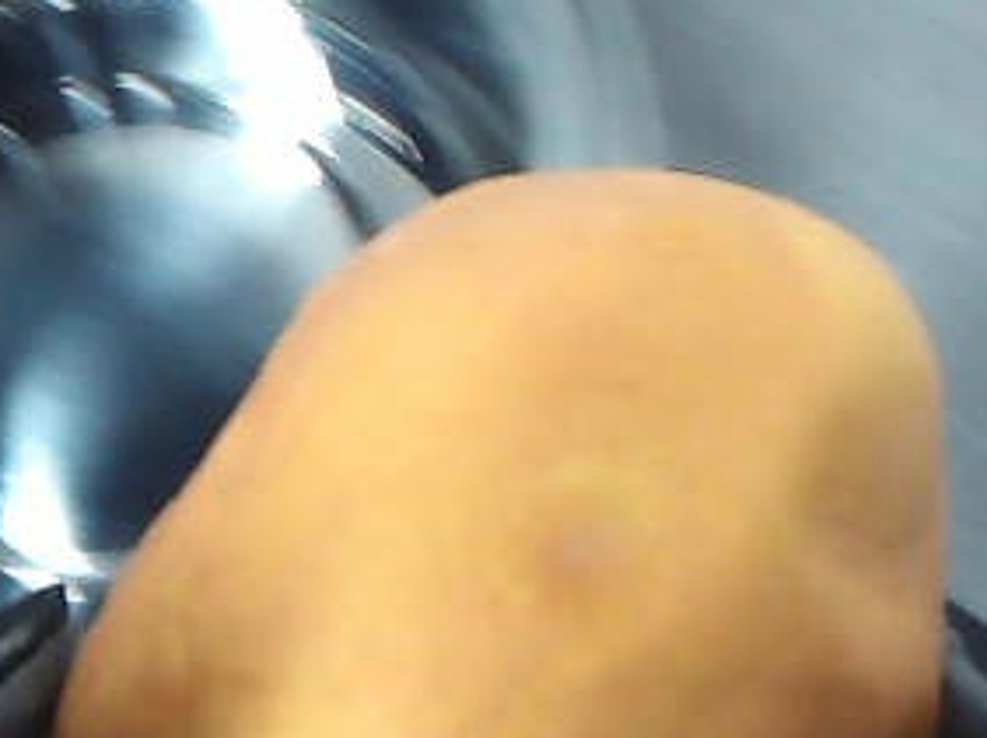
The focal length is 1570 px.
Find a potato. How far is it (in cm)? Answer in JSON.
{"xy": [509, 690], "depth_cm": 9.7}
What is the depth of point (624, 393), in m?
0.106
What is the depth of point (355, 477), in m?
0.106
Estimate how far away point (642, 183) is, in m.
0.122
